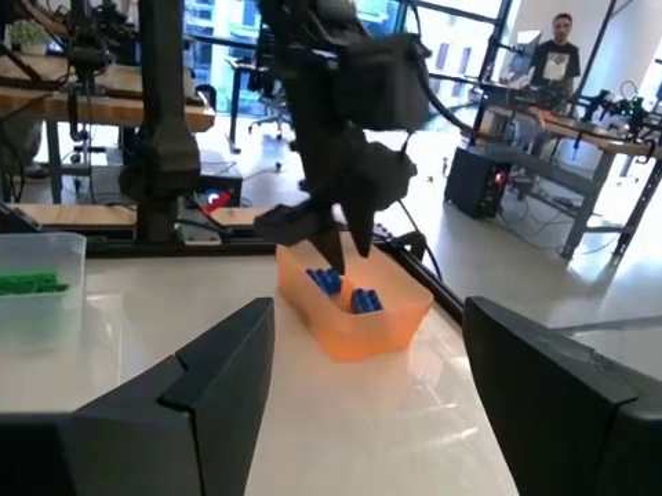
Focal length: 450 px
What is the depth value of the surface at (305, 314)?
Options: 0.26 meters | 0.52 meters
-> 0.52 meters
I'd like the distance from the camera to the surface at (280, 305).
Options: 1.14 meters | 0.80 meters | 0.39 meters | 0.56 meters
-> 0.56 meters
From where this photo was taken, how far away is the surface at (537, 68)?
Options: 3.58 meters | 5.14 meters
-> 3.58 meters
What's the camera depth reading for the surface at (584, 75)?
Options: 2.02 meters | 3.55 meters | 1.15 meters
-> 3.55 meters
How far back from the lens is the surface at (134, 77)?
Options: 1.55 meters | 2.59 meters
-> 1.55 meters
